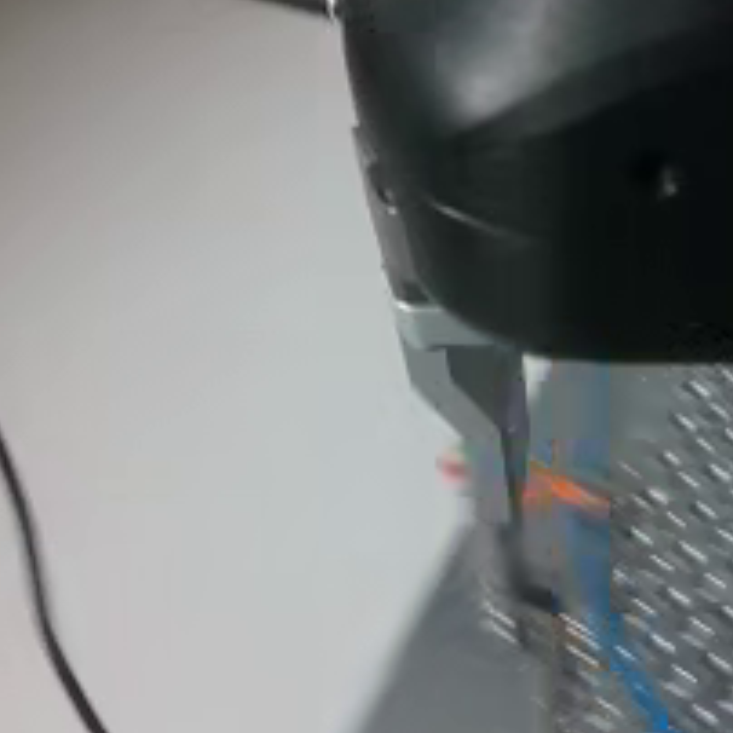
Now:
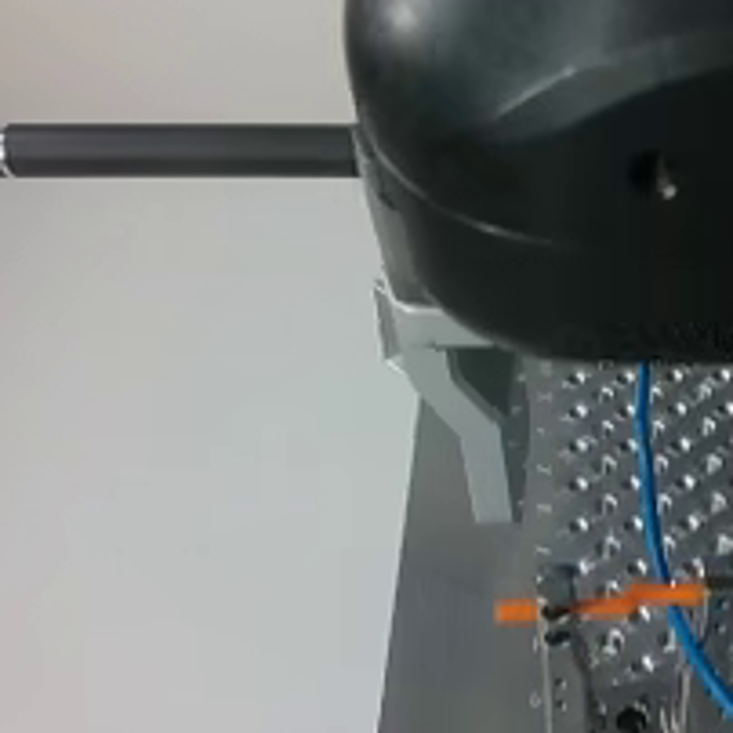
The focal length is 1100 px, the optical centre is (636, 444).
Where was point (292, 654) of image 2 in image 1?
[399, 489]
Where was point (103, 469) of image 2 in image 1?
[316, 294]
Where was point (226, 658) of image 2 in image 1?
[349, 474]
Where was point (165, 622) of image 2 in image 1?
[315, 430]
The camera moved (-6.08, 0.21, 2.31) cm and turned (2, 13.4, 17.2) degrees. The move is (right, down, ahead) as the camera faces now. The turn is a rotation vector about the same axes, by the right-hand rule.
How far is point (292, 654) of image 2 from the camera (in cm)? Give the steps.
Match in image 1: (399, 489)
Lens distortion: small
Without the rotation = (399, 489) rotated by (-2, -13.4, -17.2) degrees = (146, 647)
Parallax in x = 146 − 292 = -146 px
Pixels from centre = 146 − 636 = -490 px
Depth = (focal length × move right − pixels from centre × move ahead) / parallax = (1100 × (-6.08) − (-490) × 2.31) / (-146) = (-6688 − (-1131.9)) / (-146) = -5556.1 / (-146) = 38.1 cm
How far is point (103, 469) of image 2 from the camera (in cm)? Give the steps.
Match in image 1: (316, 294)
Lens distortion: small
Without the rotation = (316, 294) rotated by (-2, -13.4, -17.2) degrees = (-13, 471)
Parallax in x = -13 − 103 = -116 px
Pixels from centre = -13 − 636 = -649 px
Depth = (focal length × move right − pixels from centre × move ahead) / parallax = (1100 × (-6.08) − (-649) × 2.31) / (-116) = (-6688 − (-1499.19)) / (-116) = -5188.81 / (-116) = 44.7 cm
